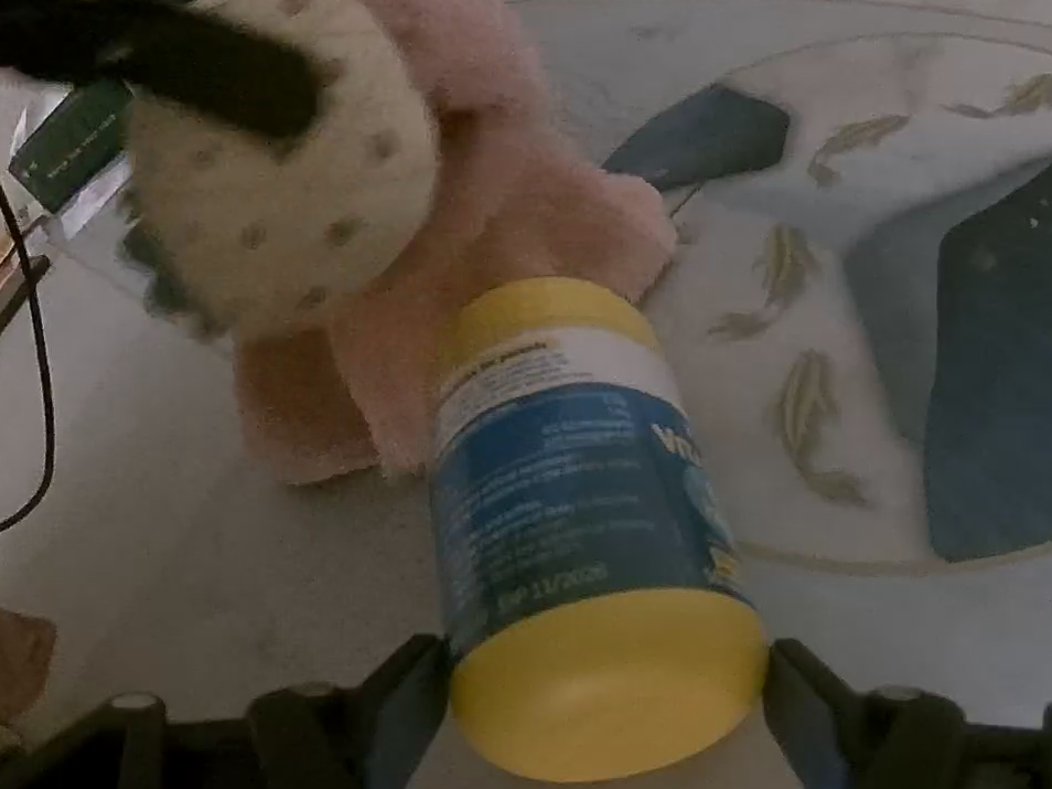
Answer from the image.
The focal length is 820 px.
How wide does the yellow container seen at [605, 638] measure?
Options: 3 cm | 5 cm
5 cm
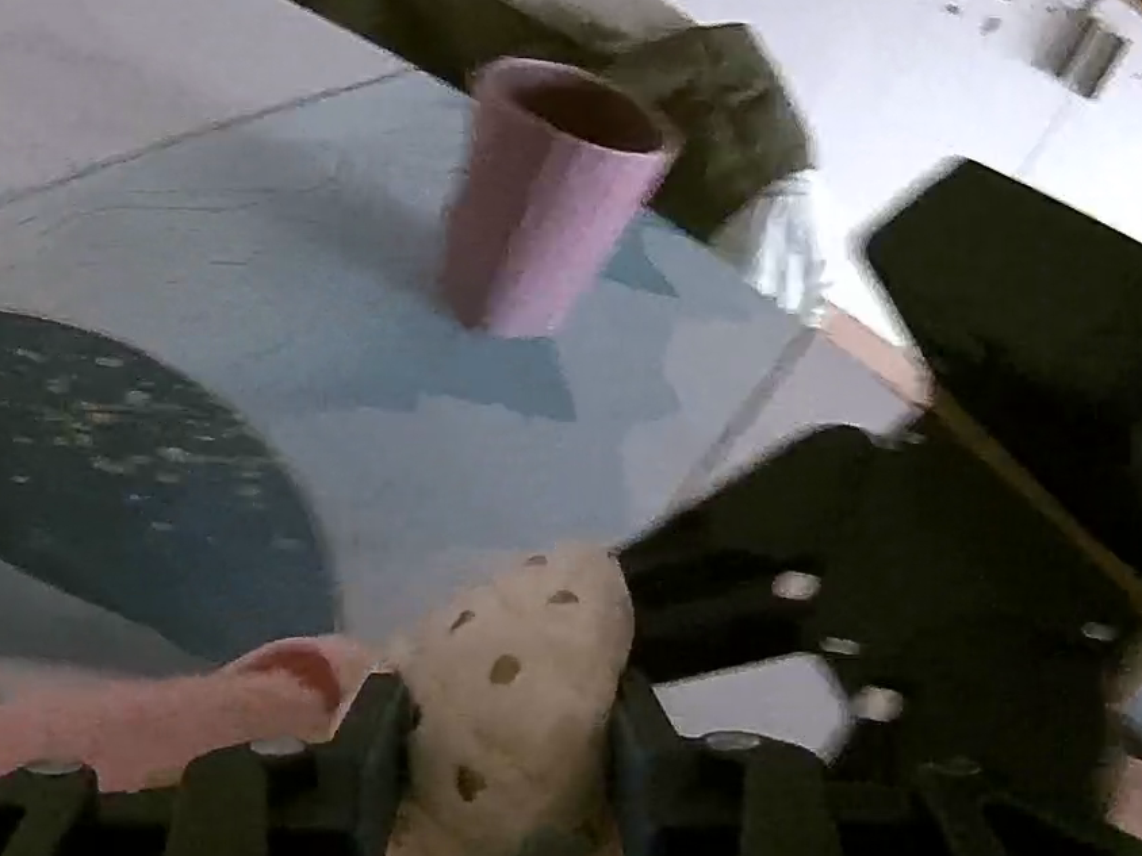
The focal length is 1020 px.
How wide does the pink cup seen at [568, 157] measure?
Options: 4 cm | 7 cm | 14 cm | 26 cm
7 cm
